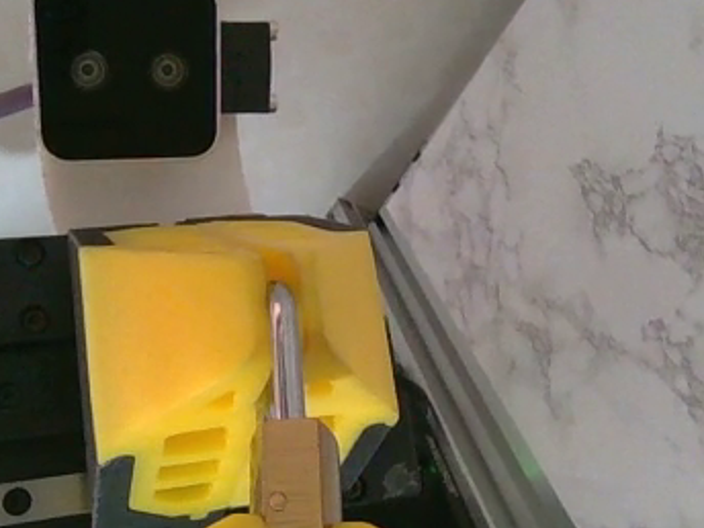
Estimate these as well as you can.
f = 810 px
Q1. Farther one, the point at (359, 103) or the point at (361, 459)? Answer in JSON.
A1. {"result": "point at (359, 103)"}

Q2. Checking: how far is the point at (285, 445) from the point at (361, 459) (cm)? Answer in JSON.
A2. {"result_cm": 5.5}

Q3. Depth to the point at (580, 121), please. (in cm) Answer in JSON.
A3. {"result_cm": 45.9}

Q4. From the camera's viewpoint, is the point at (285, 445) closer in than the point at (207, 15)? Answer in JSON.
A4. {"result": true}

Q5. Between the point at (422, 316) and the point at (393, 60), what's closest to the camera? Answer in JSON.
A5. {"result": "point at (422, 316)"}

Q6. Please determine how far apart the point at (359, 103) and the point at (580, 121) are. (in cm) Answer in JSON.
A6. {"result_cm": 23.8}

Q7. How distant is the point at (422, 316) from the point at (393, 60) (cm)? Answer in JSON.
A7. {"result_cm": 23.2}

